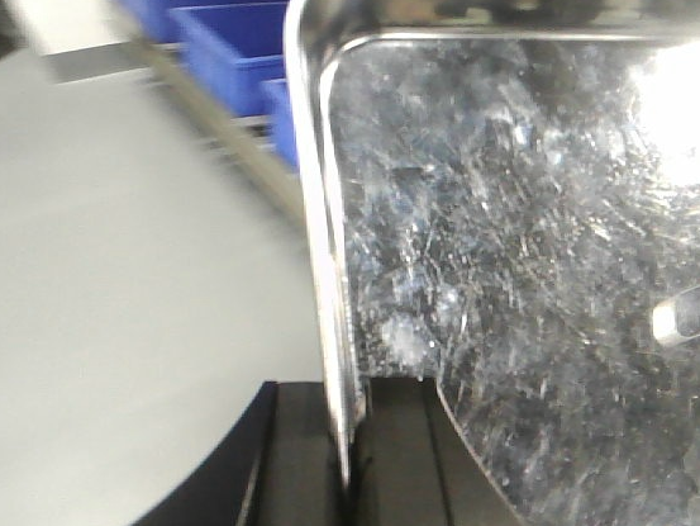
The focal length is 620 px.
How far does the silver tray near (529, 280) lie from the point of view of this shot (mm)? Leave out the unit. 172
Let me know the depth of the spot at pixel (447, 489). Use mm. Leave out the unit. 83
Please compare the spot at pixel (405, 298) and the spot at pixel (625, 15) and say which is nearer to the camera. spot at pixel (405, 298)
From where the camera is, is the spot at pixel (324, 146) the more distant one compared to the spot at pixel (652, 9)? (Y/N) N
If I'm looking through this camera, how far away is the spot at pixel (152, 235) (mm)? Leave out the unit. 1741
From where this photo was taken, how far away is the spot at pixel (31, 449) (mm)? Leave out the unit. 1187
